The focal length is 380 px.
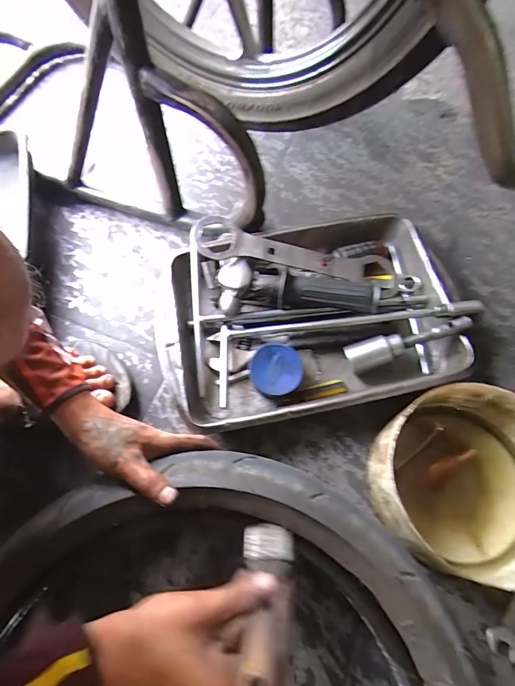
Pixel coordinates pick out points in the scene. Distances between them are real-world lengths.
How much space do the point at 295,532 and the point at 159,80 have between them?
44.8 cm

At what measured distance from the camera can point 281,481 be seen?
34.2cm

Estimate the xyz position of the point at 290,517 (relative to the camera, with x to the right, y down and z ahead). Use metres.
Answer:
(0.029, 0.153, 0.330)

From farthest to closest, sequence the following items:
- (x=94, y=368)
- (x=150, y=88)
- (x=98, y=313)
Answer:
(x=98, y=313) > (x=94, y=368) > (x=150, y=88)

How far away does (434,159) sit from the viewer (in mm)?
613

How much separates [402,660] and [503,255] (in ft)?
1.66

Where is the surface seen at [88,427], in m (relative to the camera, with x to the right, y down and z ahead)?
(-0.154, 0.077, 0.343)

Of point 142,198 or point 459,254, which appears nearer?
point 459,254

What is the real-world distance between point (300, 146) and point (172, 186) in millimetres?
244

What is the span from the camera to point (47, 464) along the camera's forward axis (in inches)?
17.24

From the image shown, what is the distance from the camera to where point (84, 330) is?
512 millimetres

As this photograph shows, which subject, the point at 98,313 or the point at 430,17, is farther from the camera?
the point at 98,313

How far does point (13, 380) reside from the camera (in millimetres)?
344

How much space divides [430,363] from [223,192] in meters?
0.41

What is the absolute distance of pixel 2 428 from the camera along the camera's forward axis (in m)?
0.45

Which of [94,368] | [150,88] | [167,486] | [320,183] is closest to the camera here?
[167,486]

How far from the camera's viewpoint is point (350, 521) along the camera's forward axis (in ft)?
1.08

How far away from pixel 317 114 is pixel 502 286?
0.34m

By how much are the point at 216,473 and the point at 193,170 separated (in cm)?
49.9

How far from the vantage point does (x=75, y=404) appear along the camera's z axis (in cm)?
34.5

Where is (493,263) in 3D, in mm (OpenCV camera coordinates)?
(334, -113, 533)

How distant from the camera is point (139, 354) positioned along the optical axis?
493 millimetres

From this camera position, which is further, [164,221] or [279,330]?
[164,221]
